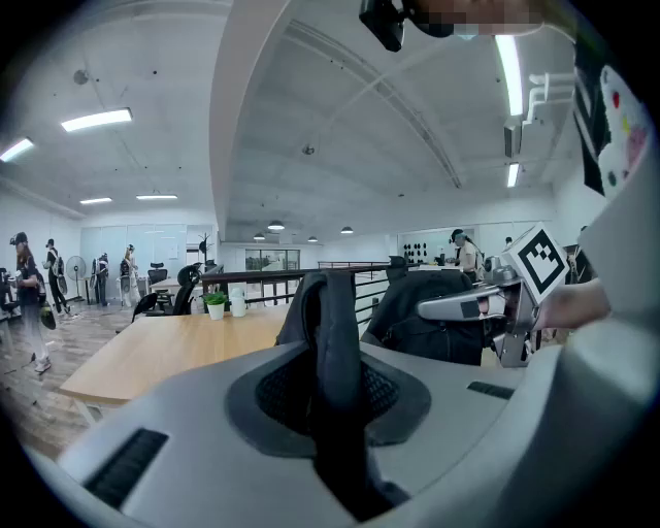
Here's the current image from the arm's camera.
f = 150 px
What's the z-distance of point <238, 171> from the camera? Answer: Roughly 363 cm from the viewpoint.
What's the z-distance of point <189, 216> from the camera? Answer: Roughly 392 cm from the viewpoint.
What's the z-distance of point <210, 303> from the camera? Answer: Roughly 81 cm from the viewpoint.
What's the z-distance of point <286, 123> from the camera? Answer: Roughly 228 cm from the viewpoint.
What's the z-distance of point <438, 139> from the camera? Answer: Roughly 219 cm from the viewpoint.
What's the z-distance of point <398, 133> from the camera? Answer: Roughly 248 cm from the viewpoint.
